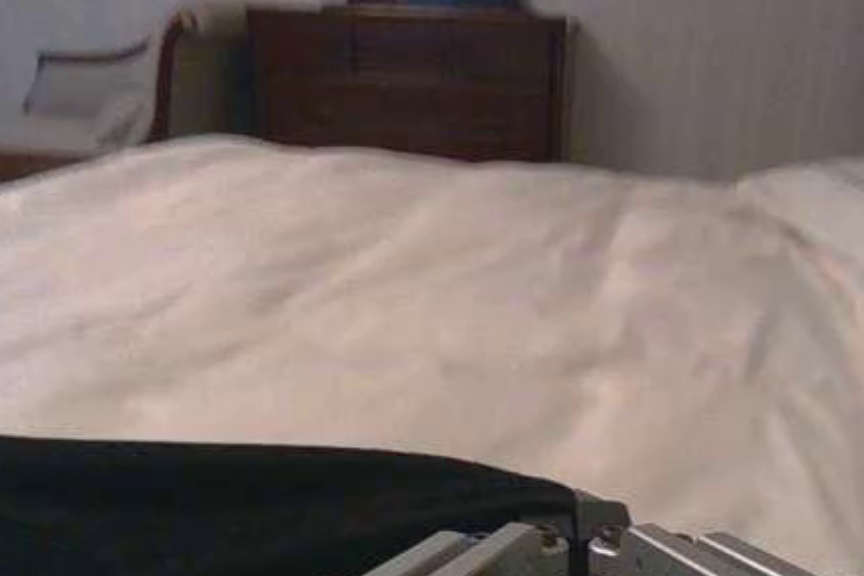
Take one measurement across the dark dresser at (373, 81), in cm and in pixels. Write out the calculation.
Physical span ≈ 113.4 cm
Opposite edges: (255, 78), (564, 86)
Span in pixels = √((564 - 255)² + (86 - 78)²) = 309 px
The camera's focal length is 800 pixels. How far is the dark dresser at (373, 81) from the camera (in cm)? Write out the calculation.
Distance = focal length · physical span / span in pixels = 800 · 113.4 / 309 = 293.6 cm
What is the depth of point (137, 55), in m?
3.329
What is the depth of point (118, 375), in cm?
55.8
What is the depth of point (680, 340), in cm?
65.1
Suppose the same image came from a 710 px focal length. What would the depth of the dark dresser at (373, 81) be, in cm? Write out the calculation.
Distance = focal length · physical span / span in pixels = 710 · 113.4 / 309 = 260.6 cm
